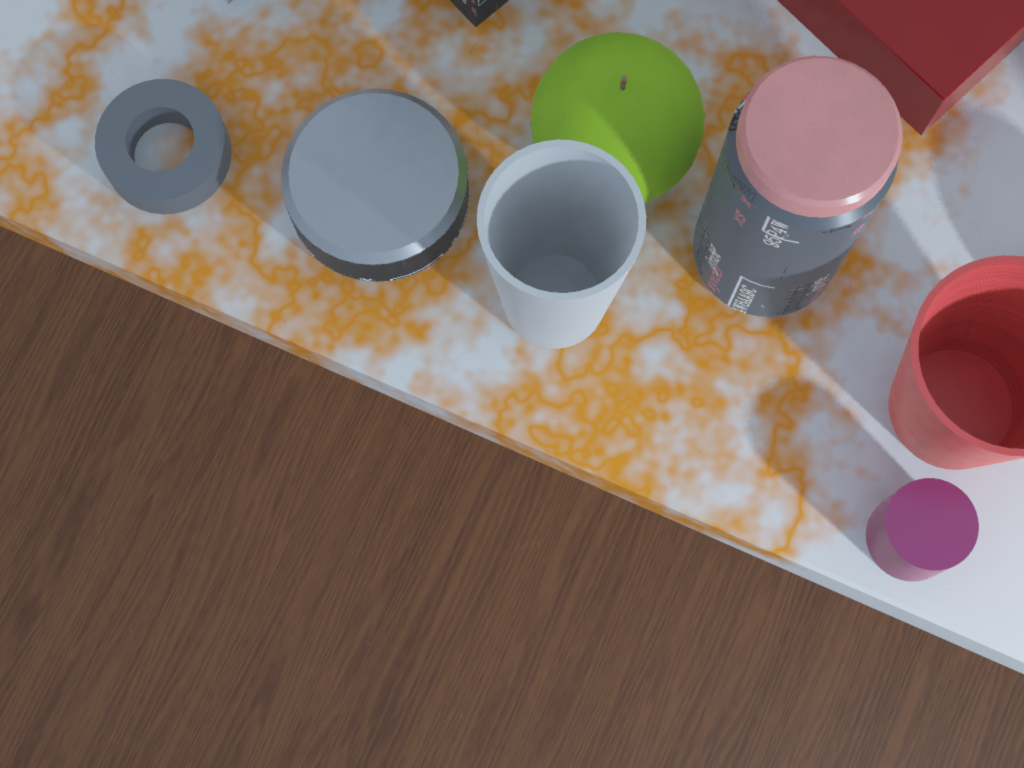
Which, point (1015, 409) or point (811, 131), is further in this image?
point (1015, 409)

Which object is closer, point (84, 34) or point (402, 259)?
point (402, 259)

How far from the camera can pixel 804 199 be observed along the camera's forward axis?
0.612 metres

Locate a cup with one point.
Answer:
[559,237]

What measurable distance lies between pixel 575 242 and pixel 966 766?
796mm

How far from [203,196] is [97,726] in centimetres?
72.7

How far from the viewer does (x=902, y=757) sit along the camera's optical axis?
134.6 centimetres

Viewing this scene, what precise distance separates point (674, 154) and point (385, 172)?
0.428 ft

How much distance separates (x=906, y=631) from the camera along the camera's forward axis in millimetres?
1371

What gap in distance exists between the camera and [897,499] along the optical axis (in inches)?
27.33

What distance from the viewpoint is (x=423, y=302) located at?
756 mm

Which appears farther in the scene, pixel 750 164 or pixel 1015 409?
pixel 1015 409

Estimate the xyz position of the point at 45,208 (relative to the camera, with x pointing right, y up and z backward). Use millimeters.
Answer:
(-221, 83, -767)

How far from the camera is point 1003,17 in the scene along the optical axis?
0.744 meters

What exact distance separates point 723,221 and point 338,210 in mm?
175

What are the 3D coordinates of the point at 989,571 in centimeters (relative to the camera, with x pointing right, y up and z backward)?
(21.4, -8.4, -72.7)

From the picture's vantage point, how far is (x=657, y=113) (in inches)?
27.72

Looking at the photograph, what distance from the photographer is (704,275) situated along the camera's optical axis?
746 millimetres
